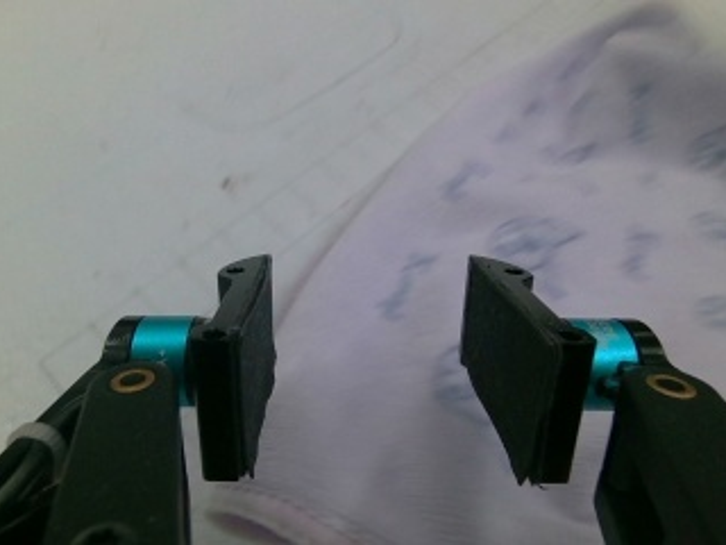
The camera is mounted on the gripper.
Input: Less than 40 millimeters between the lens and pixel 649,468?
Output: No
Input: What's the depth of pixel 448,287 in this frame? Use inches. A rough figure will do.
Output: 8 inches
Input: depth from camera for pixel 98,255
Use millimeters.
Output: 179 millimeters
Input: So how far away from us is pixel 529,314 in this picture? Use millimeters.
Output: 85 millimeters
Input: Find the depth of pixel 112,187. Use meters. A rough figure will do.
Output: 0.20 meters
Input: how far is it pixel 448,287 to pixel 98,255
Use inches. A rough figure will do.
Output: 5 inches
